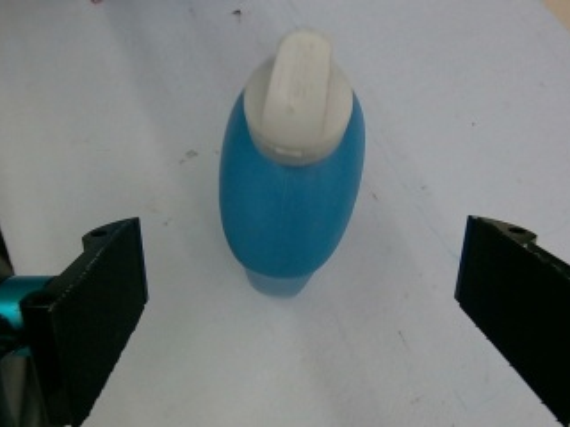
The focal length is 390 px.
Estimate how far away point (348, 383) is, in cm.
26.7
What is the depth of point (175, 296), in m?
0.29
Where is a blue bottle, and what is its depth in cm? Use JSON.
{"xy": [293, 155], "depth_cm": 11.5}
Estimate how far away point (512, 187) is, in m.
0.30
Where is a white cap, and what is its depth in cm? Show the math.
Pixel: (298, 91)
Opposite edges: (274, 57), (322, 156)
Apparent size = sqrt((322 - 274)^2 + (156 - 57)^2) = 110 px
Real size ≈ 3.1 cm
Depth = focal length * real size / apparent size = 390 * 3.1 / 110 = 11.0 cm
